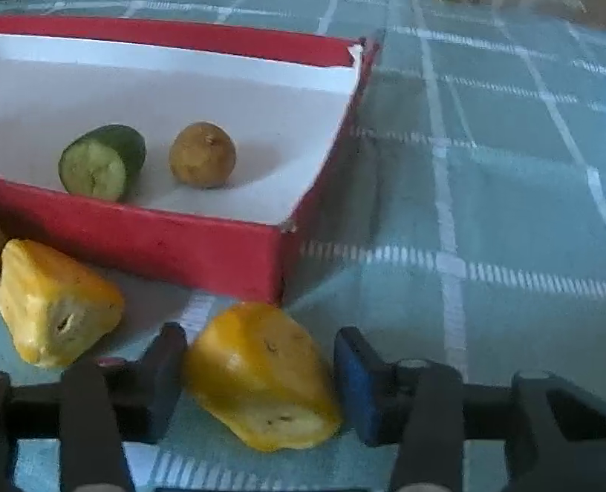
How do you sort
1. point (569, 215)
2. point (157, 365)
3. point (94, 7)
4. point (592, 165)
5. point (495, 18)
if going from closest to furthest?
point (157, 365) < point (569, 215) < point (592, 165) < point (94, 7) < point (495, 18)

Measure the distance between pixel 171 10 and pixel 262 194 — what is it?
0.317 metres

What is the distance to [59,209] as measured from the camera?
179 mm

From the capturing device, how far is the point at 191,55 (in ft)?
1.103

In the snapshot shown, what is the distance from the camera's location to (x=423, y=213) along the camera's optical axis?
0.795ft

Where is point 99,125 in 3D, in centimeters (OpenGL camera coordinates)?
(-11.1, 6.5, -28.3)

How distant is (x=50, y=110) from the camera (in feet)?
0.964

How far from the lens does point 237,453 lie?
0.454 feet

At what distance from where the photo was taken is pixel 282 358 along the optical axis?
0.416ft

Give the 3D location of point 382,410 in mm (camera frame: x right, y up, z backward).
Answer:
(14, -29, -95)

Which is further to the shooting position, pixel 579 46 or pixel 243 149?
pixel 579 46

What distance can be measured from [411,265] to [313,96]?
147 mm

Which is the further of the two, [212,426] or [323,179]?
[323,179]

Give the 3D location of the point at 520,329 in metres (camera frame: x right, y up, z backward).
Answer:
(0.079, -0.031, -0.189)

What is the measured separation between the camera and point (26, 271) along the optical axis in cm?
15.4

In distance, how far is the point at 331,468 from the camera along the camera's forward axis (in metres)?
0.135

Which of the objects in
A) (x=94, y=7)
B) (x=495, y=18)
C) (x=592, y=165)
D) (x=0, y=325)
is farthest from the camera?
(x=495, y=18)

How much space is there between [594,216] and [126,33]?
0.309 meters

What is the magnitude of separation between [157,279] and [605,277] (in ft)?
0.607

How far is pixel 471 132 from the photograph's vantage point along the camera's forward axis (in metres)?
0.311

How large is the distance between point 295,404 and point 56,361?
78mm

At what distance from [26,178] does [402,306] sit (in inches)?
7.08

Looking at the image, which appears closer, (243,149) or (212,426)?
(212,426)
